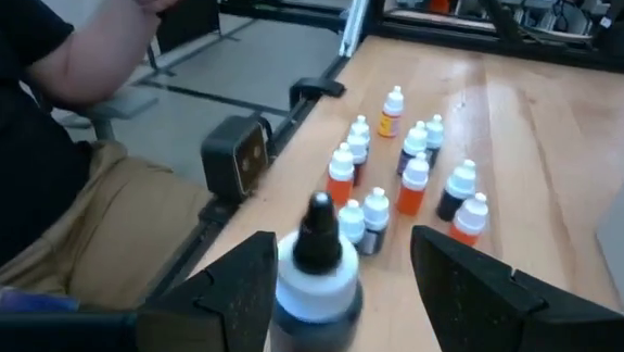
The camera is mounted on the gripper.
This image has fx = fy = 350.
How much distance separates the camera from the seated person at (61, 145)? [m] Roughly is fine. Around 0.49 metres.
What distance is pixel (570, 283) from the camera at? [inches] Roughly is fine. Around 9 inches.
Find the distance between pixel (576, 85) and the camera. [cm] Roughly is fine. Around 46 centimetres.
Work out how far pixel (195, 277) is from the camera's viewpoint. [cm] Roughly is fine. Around 7 centimetres.
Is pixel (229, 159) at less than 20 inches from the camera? Yes.
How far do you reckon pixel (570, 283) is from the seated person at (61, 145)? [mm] Around 594 millimetres.
